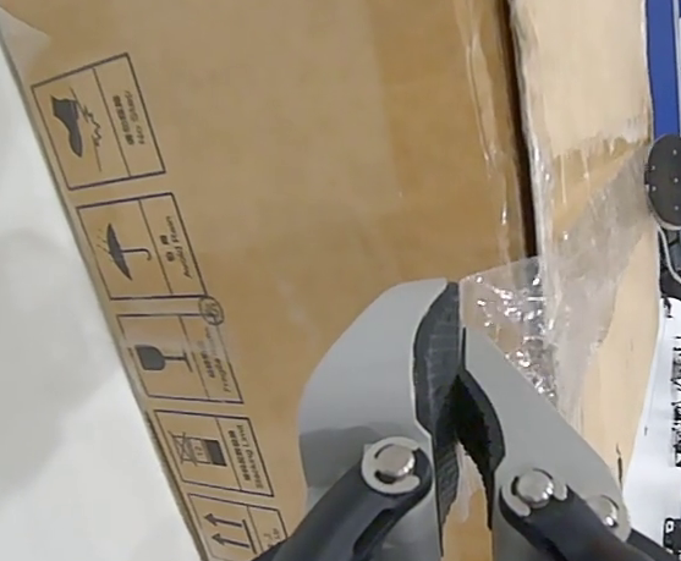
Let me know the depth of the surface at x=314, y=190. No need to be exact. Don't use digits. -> sixteen centimetres
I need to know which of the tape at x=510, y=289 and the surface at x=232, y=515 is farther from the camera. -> the surface at x=232, y=515
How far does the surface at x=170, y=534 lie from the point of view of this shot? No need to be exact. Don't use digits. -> twenty-four centimetres
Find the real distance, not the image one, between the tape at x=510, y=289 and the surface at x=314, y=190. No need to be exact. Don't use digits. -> six centimetres
